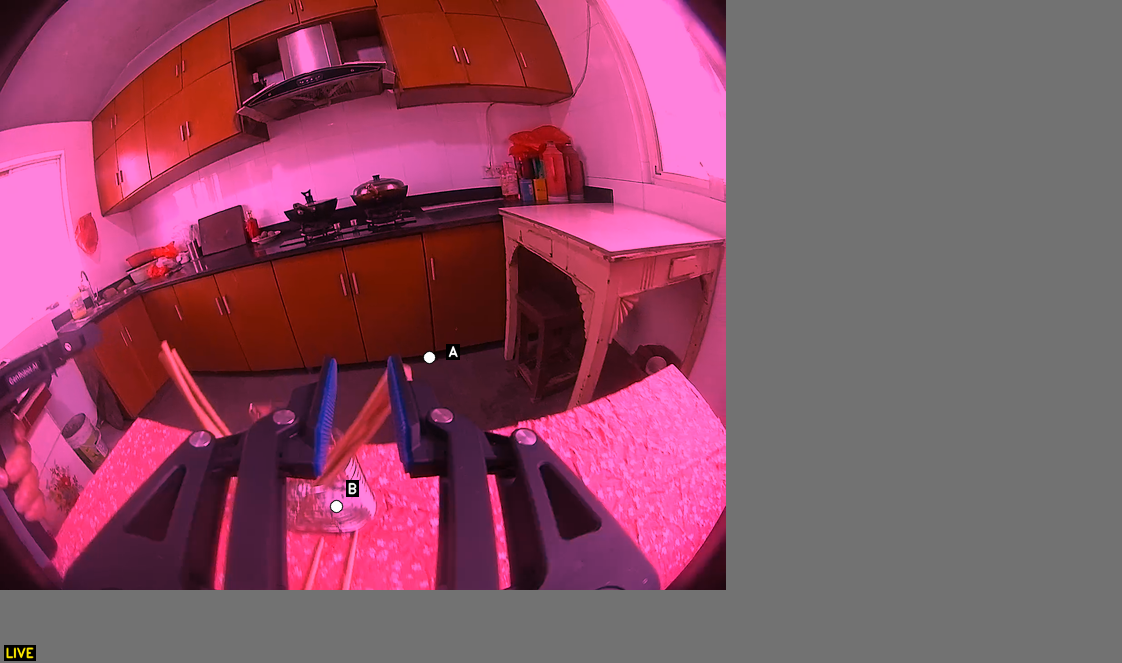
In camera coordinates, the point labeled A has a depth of 1493 mm.
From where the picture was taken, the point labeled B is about 223 mm away.
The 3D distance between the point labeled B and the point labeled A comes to 1338 mm.
